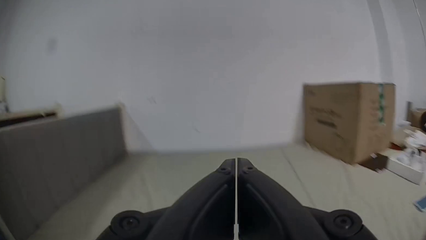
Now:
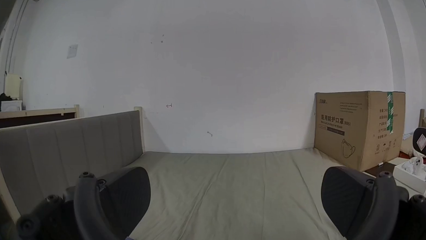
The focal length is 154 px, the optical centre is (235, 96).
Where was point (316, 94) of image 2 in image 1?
[305, 85]
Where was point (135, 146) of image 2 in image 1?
[117, 146]
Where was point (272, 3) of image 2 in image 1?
out of view
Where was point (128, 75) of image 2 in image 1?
[109, 69]
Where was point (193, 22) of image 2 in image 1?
[178, 13]
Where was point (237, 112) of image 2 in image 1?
[223, 106]
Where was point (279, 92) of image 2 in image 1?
[267, 84]
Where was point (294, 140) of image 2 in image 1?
[283, 134]
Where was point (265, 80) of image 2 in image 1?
[252, 72]
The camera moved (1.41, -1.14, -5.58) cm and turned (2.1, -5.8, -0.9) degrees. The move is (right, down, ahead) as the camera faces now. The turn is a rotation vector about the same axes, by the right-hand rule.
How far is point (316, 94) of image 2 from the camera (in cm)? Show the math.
Same point in image 1: (305, 85)
Lens distortion: too large to triangulate
Estimated depth ≈ 125.4 cm
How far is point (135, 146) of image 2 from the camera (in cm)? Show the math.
Same point in image 1: (117, 146)
Lens distortion: too large to triangulate
Estimated depth ≈ 97.3 cm
